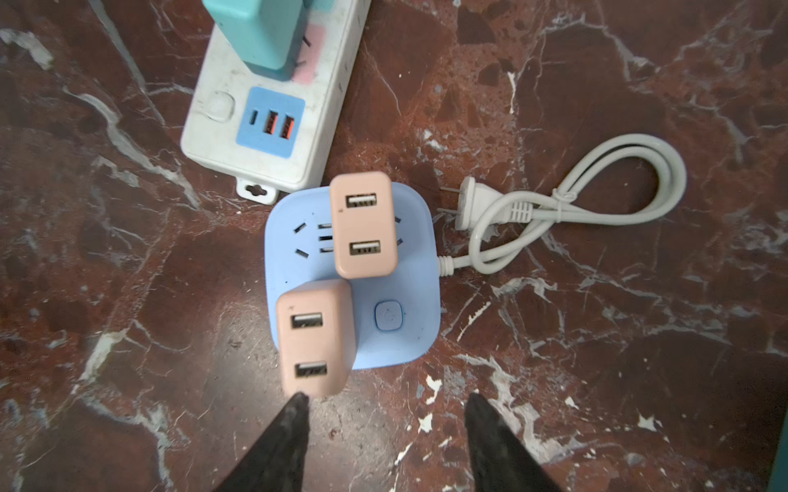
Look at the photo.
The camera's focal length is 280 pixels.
From the gripper's fingertips, what is the position of the white power strip, in centimeters? Axes: x right, y up, z backward. (-6.8, 10.8, -6.6)
